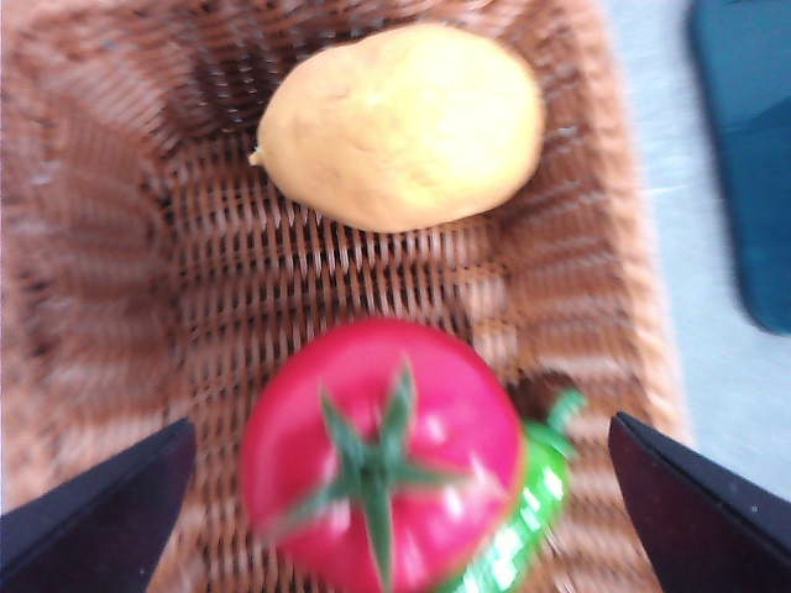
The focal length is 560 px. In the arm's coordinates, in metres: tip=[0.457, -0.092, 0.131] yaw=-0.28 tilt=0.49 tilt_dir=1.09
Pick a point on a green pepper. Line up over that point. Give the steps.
Green pepper: at (498, 568)
Spot straight below the gripper: (400, 422)
Error right in the picture ≈ 0.037 m
Error up in the picture ≈ -0.053 m
Picture right, in the arm's axes = (cos(yaw), sin(yaw)) = (cos(-0.28), sin(-0.28)) = (0.961, -0.276)
Picture up, in the arm's axes = (-sin(yaw), cos(yaw)) = (0.276, 0.961)
Move = error right × picture right + error up × picture up = 0.037 × (0.961, -0.276) + (-0.053) × (0.276, 0.961) = (0.021, -0.061) m
Target = tip + move = (0.457, -0.092) + (0.021, -0.061) = (0.478, -0.153) m
Length of the move = √(0.021² + (-0.061)²) = 0.065 m
Lined up before moving (within 0.02 m)? 0.065 ≥ 0.02, so no
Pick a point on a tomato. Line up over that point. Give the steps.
Tomato: at (383, 447)
Spot straight below the gripper: (400, 422)
Error right in the picture ≈ -0.004 m
Error up in the picture ≈ -0.006 m
Picture right, in the arm's axes = (cos(yaw), sin(yaw)) = (cos(-0.28), sin(-0.28)) = (0.961, -0.276)
Picture up, in the arm's axes = (-sin(yaw), cos(yaw)) = (0.276, 0.961)
Move = error right × picture right + error up × picture up = -0.004 × (0.961, -0.276) + (-0.006) × (0.276, 0.961) = (-0.005, -0.005) m
Target = tip + move = (0.457, -0.092) + (-0.005, -0.005) = (0.452, -0.097) m
Length of the move = √((-0.005)² + (-0.005)²) = 0.007 m
Lined up before moving (within 0.02 m)? 0.007 < 0.02, so yes
